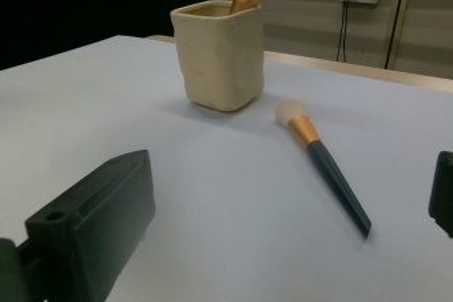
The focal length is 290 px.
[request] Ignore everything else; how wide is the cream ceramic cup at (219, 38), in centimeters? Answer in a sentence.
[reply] Width-wise, the cream ceramic cup at (219, 38) comes in at 9.4 centimeters.
